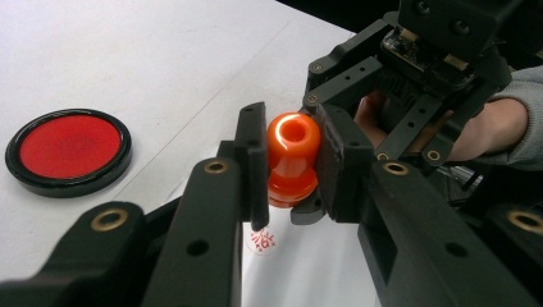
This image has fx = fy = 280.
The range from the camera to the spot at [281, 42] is 372 mm.
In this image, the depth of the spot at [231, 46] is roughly 334 mm.
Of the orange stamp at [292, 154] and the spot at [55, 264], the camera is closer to the spot at [55, 264].
